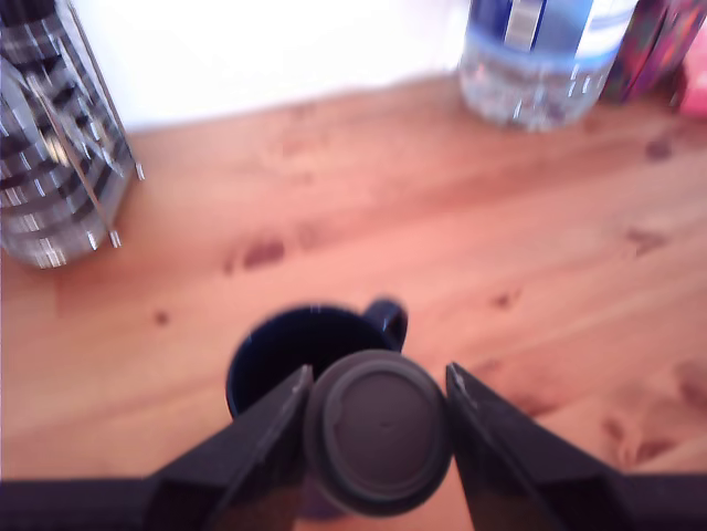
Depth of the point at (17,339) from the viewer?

Roughly 35.0 centimetres.

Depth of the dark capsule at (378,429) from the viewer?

Roughly 11.3 centimetres.

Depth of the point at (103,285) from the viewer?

Roughly 38.4 centimetres.

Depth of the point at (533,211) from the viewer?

Roughly 44.7 centimetres.

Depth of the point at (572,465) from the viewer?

Roughly 7.8 centimetres.

